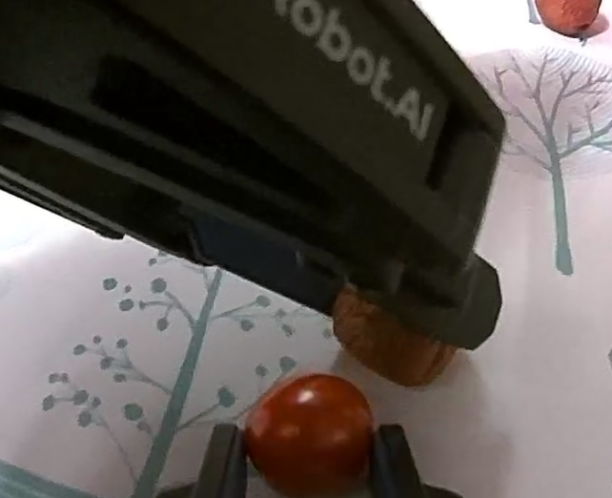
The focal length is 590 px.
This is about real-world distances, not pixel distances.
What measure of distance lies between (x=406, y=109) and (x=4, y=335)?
173mm

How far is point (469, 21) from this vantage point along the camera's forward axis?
25.9cm

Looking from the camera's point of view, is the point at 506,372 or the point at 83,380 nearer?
the point at 506,372

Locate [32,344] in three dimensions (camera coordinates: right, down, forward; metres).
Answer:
(-0.088, 0.030, 0.171)

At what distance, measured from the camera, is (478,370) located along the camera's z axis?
0.457 feet

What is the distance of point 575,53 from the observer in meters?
0.228

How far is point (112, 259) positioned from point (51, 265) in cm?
2.6

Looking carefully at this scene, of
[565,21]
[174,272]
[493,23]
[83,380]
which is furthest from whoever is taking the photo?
[493,23]

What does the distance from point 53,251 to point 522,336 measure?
16.1 centimetres

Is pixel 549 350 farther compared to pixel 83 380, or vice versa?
pixel 83 380

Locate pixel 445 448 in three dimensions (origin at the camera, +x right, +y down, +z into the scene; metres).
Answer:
(0.033, 0.046, 0.127)

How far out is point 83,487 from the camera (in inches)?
5.33

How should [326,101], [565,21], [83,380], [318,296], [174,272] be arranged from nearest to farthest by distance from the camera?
[326,101] < [318,296] < [83,380] < [174,272] < [565,21]

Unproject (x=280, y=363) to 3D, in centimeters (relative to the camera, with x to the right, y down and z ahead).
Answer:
(-0.7, 3.0, 15.1)

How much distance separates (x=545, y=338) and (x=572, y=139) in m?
0.085

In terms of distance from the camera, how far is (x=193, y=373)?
6.06 inches

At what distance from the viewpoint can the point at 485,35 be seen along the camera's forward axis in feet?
0.811

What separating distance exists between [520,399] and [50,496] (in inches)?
4.90

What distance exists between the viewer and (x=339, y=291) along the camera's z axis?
135 mm

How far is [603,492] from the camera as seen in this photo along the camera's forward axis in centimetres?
11.1

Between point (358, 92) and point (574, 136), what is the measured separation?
0.574 ft

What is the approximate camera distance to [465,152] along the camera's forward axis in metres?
0.057

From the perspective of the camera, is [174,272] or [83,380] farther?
[174,272]
